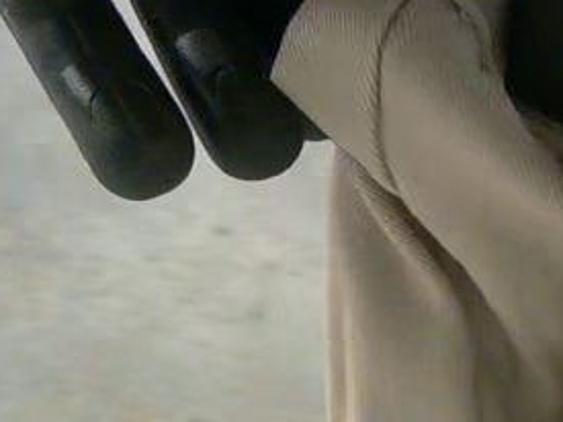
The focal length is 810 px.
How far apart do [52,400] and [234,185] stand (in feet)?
0.84

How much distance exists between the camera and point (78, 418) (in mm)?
736

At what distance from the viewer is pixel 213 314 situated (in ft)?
2.38

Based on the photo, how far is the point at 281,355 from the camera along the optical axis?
27.02 inches

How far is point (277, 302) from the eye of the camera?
705mm

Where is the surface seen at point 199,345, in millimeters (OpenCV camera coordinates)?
(-70, 117, 718)

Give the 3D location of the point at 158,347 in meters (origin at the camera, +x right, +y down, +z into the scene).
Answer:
(-0.108, 0.121, 0.732)

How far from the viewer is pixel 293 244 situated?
0.72 metres

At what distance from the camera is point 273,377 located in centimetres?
68.2

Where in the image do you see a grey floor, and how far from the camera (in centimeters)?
(7, 402), 77.1 centimeters

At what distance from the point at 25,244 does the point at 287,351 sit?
311 mm

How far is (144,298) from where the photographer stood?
0.76 m

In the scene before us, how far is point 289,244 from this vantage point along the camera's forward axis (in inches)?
28.41
